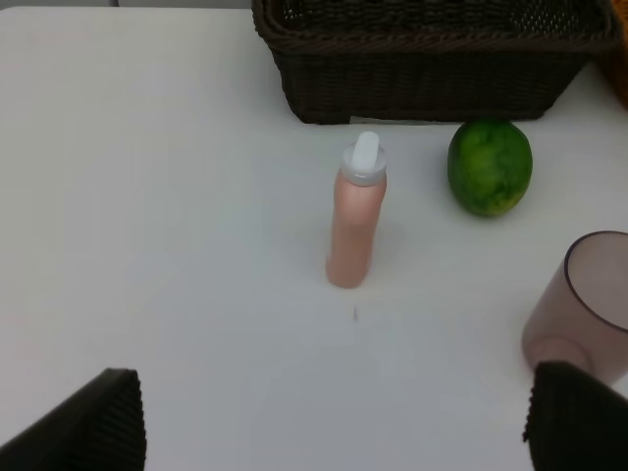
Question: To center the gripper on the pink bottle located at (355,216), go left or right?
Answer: right

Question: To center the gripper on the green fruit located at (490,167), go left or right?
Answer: right

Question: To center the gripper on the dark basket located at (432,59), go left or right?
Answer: right

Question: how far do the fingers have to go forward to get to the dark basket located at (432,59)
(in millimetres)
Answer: 386

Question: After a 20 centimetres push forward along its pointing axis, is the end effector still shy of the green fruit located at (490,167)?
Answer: Yes

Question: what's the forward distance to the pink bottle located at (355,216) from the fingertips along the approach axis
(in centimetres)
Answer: 24.1

